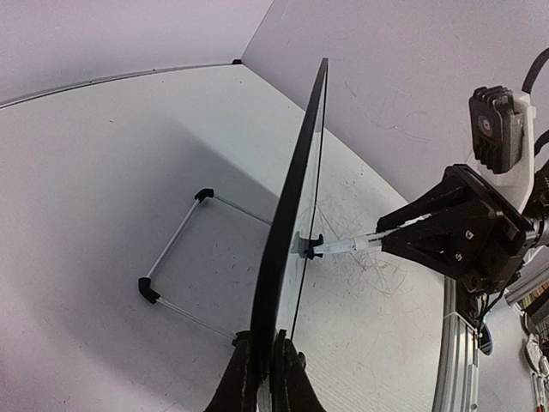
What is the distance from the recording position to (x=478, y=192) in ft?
0.557

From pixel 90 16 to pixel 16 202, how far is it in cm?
30.5

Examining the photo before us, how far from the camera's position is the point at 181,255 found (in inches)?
11.56

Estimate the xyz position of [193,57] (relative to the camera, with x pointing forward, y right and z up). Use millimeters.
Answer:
(620, -173, 336)

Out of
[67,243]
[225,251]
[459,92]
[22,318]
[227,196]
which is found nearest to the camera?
[22,318]

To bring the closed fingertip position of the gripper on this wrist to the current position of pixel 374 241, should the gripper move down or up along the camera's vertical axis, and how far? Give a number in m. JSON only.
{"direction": "up", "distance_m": 0.024}

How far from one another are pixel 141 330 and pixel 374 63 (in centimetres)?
69.8

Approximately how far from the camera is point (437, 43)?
521mm

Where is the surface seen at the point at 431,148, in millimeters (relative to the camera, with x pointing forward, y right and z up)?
(625, 396, 127)

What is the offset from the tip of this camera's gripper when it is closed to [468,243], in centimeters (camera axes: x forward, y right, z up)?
(7.7, 14.1, 2.2)

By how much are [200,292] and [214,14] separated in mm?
580

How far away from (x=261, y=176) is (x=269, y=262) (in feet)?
1.240

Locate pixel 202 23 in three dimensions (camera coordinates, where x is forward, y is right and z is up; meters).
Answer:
(0.549, -0.142, 0.387)

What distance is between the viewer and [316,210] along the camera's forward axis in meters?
0.455

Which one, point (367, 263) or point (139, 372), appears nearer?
point (139, 372)

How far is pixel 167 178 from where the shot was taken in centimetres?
35.3

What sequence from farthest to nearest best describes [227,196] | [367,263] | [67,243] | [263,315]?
[367,263] → [227,196] → [67,243] → [263,315]

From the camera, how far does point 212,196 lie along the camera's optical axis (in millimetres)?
366

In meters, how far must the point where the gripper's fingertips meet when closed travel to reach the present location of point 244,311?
0.202

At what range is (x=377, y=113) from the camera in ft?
2.170

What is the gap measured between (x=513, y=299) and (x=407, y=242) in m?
0.813

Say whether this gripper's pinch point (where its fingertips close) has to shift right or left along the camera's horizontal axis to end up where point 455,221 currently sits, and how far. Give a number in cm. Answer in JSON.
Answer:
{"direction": "right", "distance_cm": 12.5}

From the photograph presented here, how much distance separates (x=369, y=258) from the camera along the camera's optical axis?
17.32 inches

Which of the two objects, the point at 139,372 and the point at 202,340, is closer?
the point at 139,372

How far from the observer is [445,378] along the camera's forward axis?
1.087 feet

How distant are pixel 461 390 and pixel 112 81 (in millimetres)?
769

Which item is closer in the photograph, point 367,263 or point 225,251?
point 225,251
